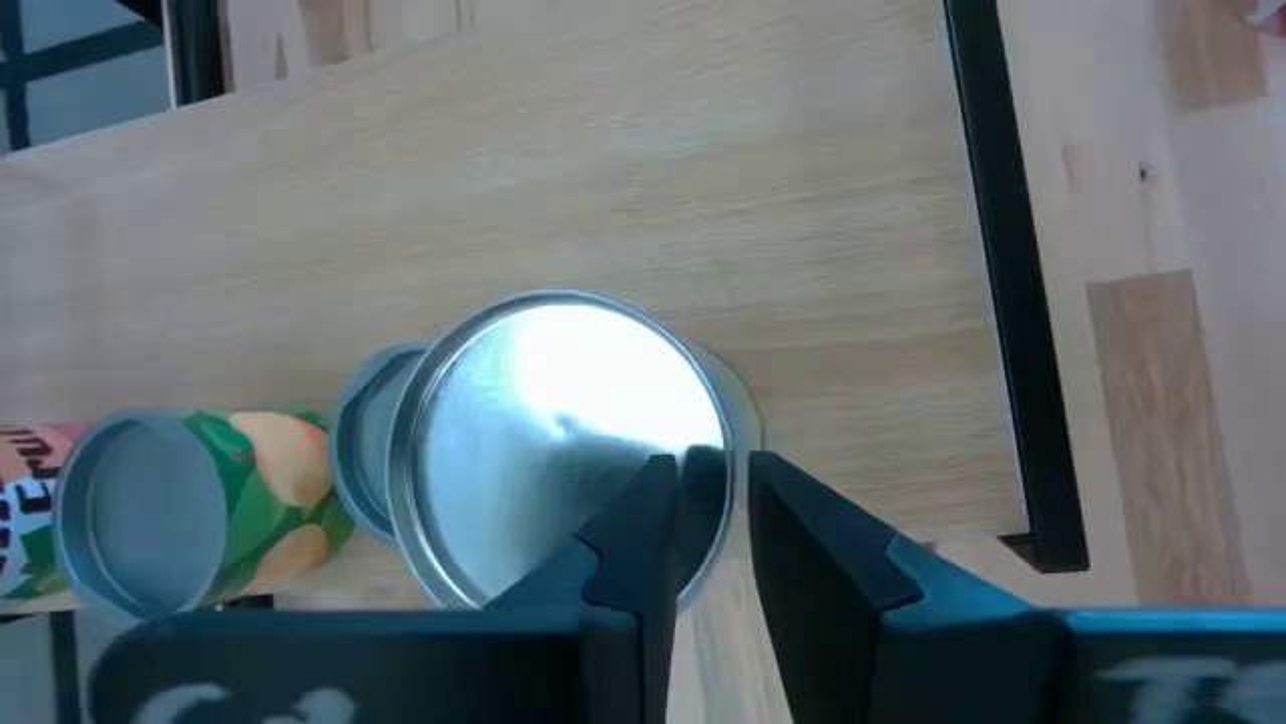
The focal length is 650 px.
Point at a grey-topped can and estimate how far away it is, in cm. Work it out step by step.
Pixel: (372, 391)
Edge pixels: (356, 519), (387, 349)
Span in the image = √((387 - 356)² + (519 - 349)²) = 173 px
Actual span ≈ 5.4 cm
Depth = focal length · actual span / span in the image = 650 · 5.4 / 173 = 20.3 cm
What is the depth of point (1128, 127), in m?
0.302
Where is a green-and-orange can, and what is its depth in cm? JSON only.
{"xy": [197, 511], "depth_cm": 19.1}
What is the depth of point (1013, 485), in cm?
18.3
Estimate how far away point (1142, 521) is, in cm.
29.9
